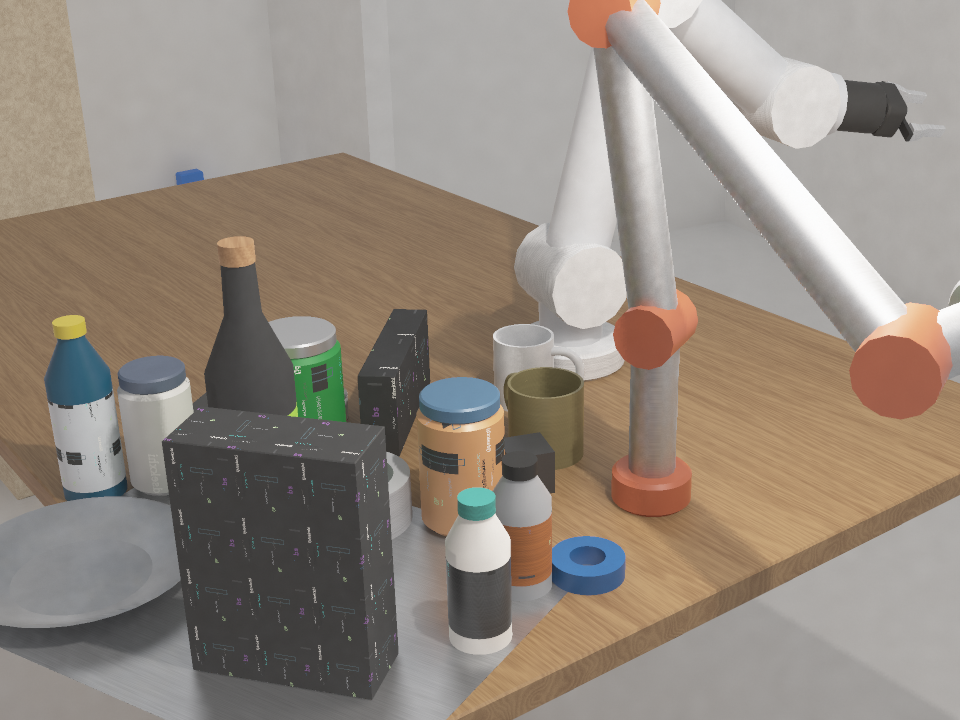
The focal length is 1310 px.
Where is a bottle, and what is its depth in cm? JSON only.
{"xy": [478, 576], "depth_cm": 102.7}
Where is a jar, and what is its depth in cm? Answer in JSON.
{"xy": [151, 416], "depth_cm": 127.0}
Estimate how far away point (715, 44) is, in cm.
148.1
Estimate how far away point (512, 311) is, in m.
1.75
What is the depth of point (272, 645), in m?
1.01
